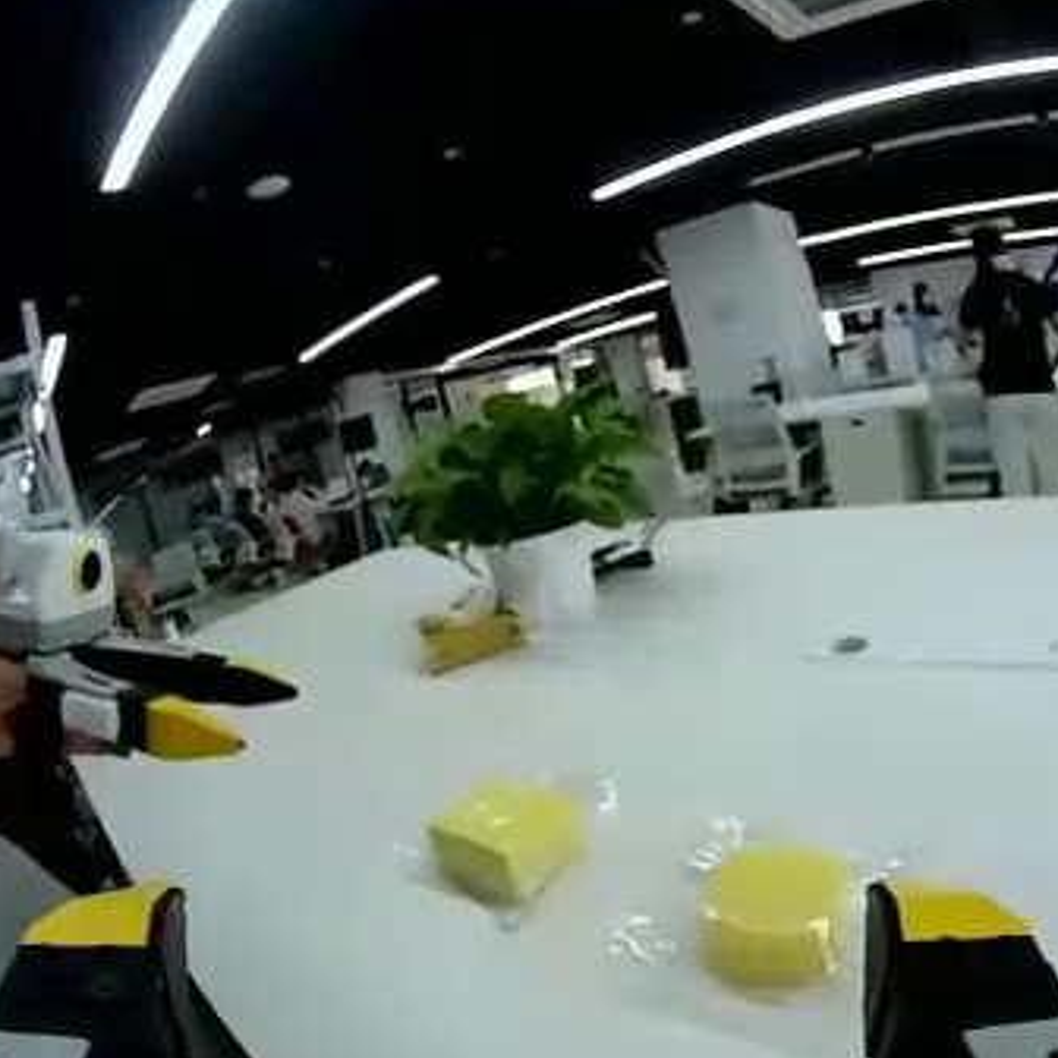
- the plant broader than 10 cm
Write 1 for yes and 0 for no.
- 1
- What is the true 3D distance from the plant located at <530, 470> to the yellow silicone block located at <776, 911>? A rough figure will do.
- I'd say 67 cm.
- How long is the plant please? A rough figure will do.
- Around 36 cm long.
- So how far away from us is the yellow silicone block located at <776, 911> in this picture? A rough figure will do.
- 28 cm or so.
